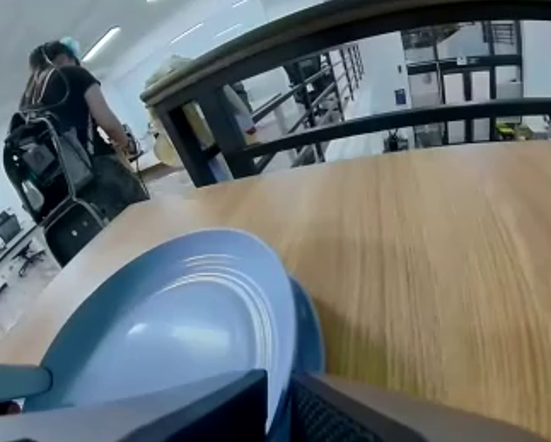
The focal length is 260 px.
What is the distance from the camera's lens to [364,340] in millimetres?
168

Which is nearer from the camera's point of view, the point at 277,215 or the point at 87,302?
the point at 87,302

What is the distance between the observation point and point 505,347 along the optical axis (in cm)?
12.1

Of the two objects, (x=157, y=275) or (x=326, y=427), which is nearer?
(x=326, y=427)

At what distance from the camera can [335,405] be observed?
67mm

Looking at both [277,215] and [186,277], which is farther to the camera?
[277,215]

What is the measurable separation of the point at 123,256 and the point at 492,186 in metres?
0.582

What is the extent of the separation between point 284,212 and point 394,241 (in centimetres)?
16.2

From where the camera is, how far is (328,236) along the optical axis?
0.281 meters

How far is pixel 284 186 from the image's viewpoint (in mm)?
425

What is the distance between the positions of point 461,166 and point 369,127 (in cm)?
23.5

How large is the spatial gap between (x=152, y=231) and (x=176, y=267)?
1.034 ft

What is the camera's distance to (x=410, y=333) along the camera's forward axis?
15.9 centimetres

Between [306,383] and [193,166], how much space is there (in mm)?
709

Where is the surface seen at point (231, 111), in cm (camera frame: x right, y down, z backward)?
(-10.6, -26.3, -59.4)

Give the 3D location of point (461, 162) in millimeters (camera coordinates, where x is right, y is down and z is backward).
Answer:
(257, -86, -310)

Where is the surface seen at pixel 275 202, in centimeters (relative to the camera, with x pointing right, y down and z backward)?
(0.0, -2.9, -39.2)

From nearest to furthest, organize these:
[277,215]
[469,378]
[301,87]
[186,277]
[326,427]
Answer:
[326,427], [469,378], [186,277], [277,215], [301,87]

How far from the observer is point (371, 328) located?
174 mm

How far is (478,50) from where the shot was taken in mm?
4197

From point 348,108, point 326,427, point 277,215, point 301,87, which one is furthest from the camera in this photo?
point 348,108

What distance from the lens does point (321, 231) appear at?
294 millimetres

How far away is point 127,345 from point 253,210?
0.858ft
